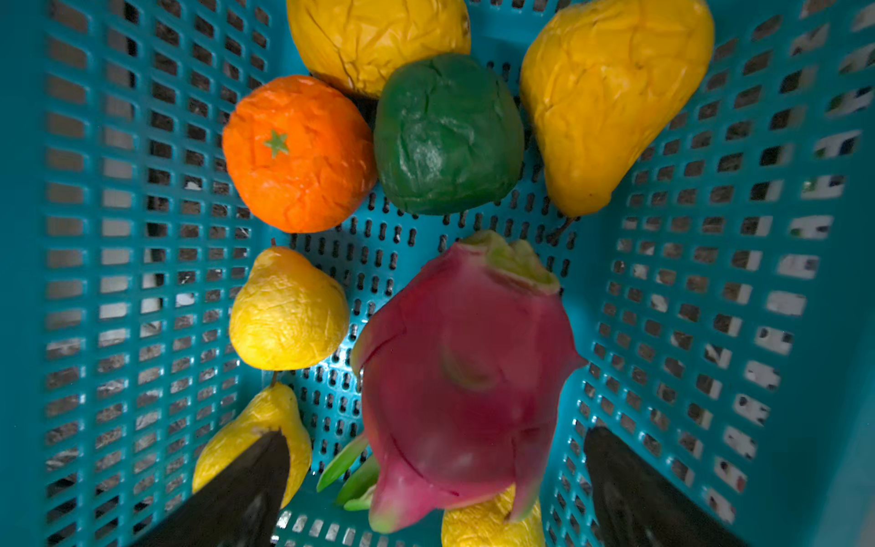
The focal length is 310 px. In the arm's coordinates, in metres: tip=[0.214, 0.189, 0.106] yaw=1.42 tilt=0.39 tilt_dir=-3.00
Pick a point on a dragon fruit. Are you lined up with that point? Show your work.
Dragon fruit: pixel (466, 356)
Spot straight below the gripper: (434, 445)
Gap right in the image: about 0.009 m
Gap up in the image: about 0.025 m
Image right, in the arm's axes = (cos(yaw), sin(yaw)) = (cos(1.42), sin(1.42)) = (0.150, 0.989)
Image up, in the arm's axes = (-sin(yaw), cos(yaw)) = (-0.989, 0.150)
Move = gap right * image right + gap up * image up = 0.009 * (0.150, 0.989) + 0.025 * (-0.989, 0.150) = (-0.023, 0.013) m
Target = tip + move = (0.214, 0.189) + (-0.023, 0.013) = (0.191, 0.202) m
Length of the move = sqrt((-0.023)^2 + 0.013^2) = 0.026 m
Lined up (within 0.02 m)? 0.026 >= 0.02, so no
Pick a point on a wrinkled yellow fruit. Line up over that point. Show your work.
Wrinkled yellow fruit: pixel (615, 65)
Spot straight below the gripper: (434, 445)
Gap right in the image: about 0.060 m
Gap up in the image: about 0.116 m
Image right, in the arm's axes = (cos(yaw), sin(yaw)) = (cos(1.42), sin(1.42)) = (0.150, 0.989)
Image up, in the arm's axes = (-sin(yaw), cos(yaw)) = (-0.989, 0.150)
Move = gap right * image right + gap up * image up = 0.060 * (0.150, 0.989) + 0.116 * (-0.989, 0.150) = (-0.106, 0.077) m
Target = tip + move = (0.214, 0.189) + (-0.106, 0.077) = (0.108, 0.266) m
Length of the move = sqrt((-0.106)^2 + 0.077^2) = 0.131 m
Lined up already (within 0.02 m)? 0.131 >= 0.02, so no
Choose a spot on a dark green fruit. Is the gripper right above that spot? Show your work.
Dark green fruit: pixel (448, 133)
Spot straight below the gripper: (434, 445)
Gap right in the image: about 0.002 m
Gap up in the image: about 0.094 m
Image right, in the arm's axes = (cos(yaw), sin(yaw)) = (cos(1.42), sin(1.42)) = (0.150, 0.989)
Image up, in the arm's axes = (-sin(yaw), cos(yaw)) = (-0.989, 0.150)
Move = gap right * image right + gap up * image up = 0.002 * (0.150, 0.989) + 0.094 * (-0.989, 0.150) = (-0.093, 0.016) m
Target = tip + move = (0.214, 0.189) + (-0.093, 0.016) = (0.121, 0.205) m
Length of the move = sqrt((-0.093)^2 + 0.016^2) = 0.094 m
Lined up (within 0.02 m)? 0.094 >= 0.02, so no
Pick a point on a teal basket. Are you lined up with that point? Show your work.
Teal basket: pixel (715, 276)
Spot straight below the gripper: (434, 445)
Gap right in the image: about 0.099 m
Gap up in the image: about 0.046 m
Image right, in the arm's axes = (cos(yaw), sin(yaw)) = (cos(1.42), sin(1.42)) = (0.150, 0.989)
Image up, in the arm's axes = (-sin(yaw), cos(yaw)) = (-0.989, 0.150)
Move = gap right * image right + gap up * image up = 0.099 * (0.150, 0.989) + 0.046 * (-0.989, 0.150) = (-0.031, 0.105) m
Target = tip + move = (0.214, 0.189) + (-0.031, 0.105) = (0.183, 0.294) m
Length of the move = sqrt((-0.031)^2 + 0.105^2) = 0.109 m
Lined up (within 0.02 m)? 0.109 >= 0.02, so no
